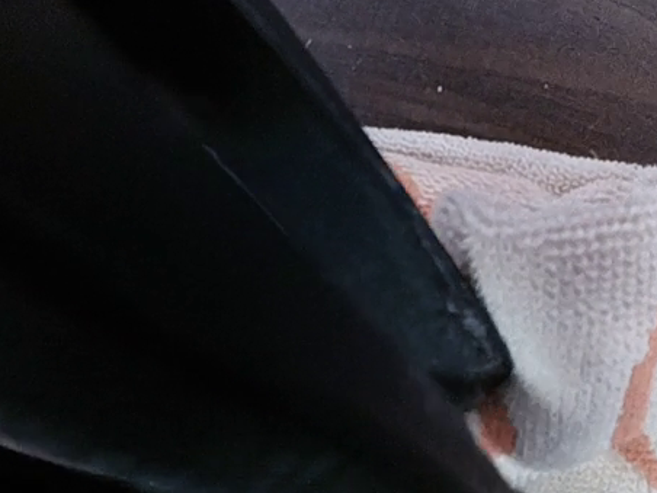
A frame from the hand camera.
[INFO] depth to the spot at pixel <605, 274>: 5.3 centimeters.
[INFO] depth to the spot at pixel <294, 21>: 14.6 centimeters.
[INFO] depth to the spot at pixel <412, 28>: 12.7 centimeters.
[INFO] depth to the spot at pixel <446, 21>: 12.2 centimeters.
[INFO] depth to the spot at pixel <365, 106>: 13.1 centimeters.
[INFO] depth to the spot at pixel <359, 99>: 13.2 centimeters.
